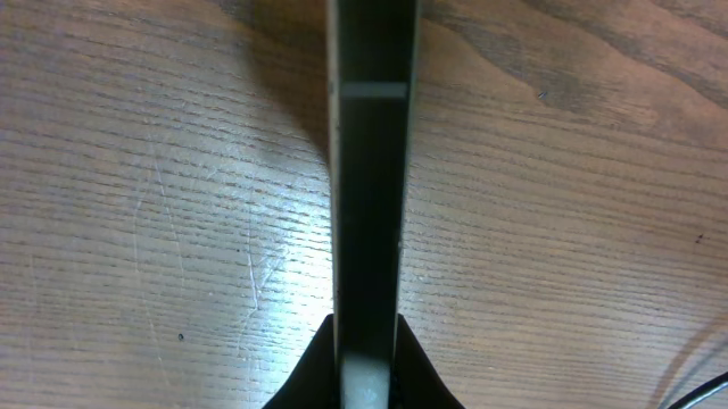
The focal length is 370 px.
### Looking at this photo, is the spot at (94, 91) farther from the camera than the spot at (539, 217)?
No

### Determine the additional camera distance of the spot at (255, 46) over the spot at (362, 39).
5.5 centimeters

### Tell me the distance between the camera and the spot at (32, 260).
12.3 centimeters

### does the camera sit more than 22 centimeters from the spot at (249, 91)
No

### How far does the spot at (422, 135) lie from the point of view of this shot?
11.7 centimeters

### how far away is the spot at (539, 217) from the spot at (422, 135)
5.6 centimeters

